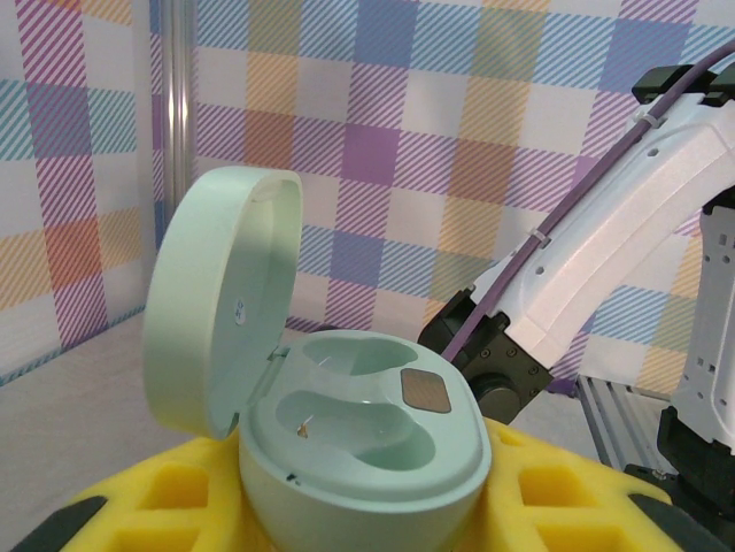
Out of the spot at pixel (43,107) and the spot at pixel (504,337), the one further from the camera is the spot at pixel (43,107).
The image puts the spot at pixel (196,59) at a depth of 74.3cm.
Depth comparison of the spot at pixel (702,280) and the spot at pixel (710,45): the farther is the spot at pixel (710,45).
